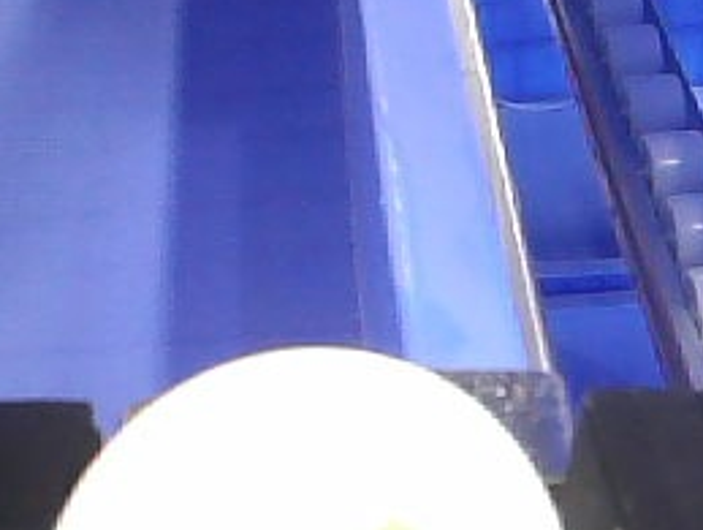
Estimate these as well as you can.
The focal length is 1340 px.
distance camera the roller track at 685,224
Report lengths in centimetres. No need to be exact. Tell me briefly. Answer: Estimated at 48 centimetres.
how far away is pixel 88,335 from the camera in this shot
Report lengths in centimetres. No need to be exact. Tell me briefly. Answer: 43 centimetres, roughly.
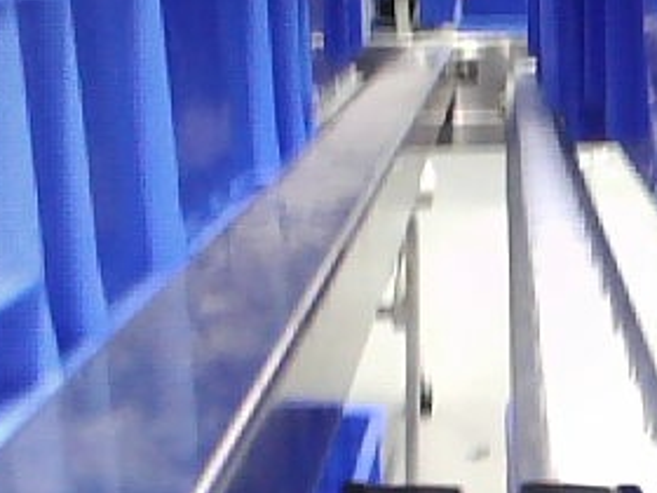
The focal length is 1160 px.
distance camera pixel 280,132
Report lengths in centimetres. No need to be exact. Tell me briefly. Answer: Estimated at 52 centimetres.
how far away is pixel 653,36 from the camera in this shot
Report lengths in centimetres. No need to be exact. Tell me briefly. Answer: 44 centimetres, roughly.
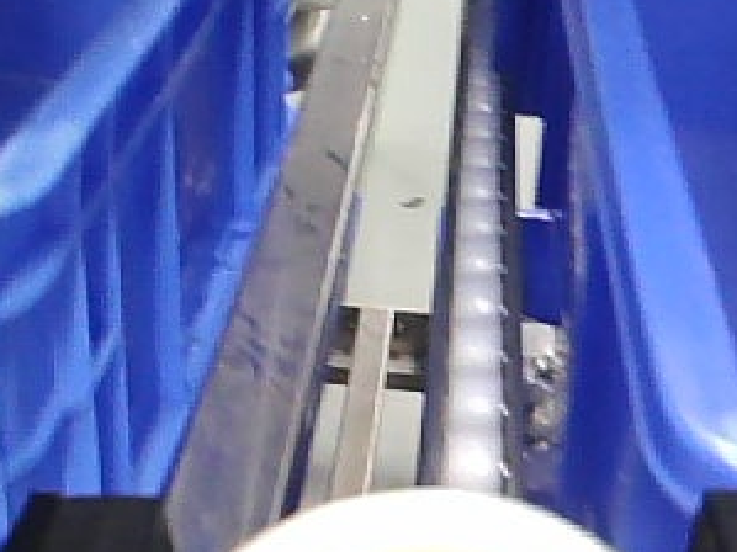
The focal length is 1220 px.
distance camera the steel roller rail at 467,264
Report lengths in centimetres. No need to be exact. Tell me briefly. Answer: Estimated at 62 centimetres.
how far away is pixel 181,420 from the camera in this shot
Report lengths in centimetres. No need to be exact. Tell me briefly. Answer: 45 centimetres, roughly.
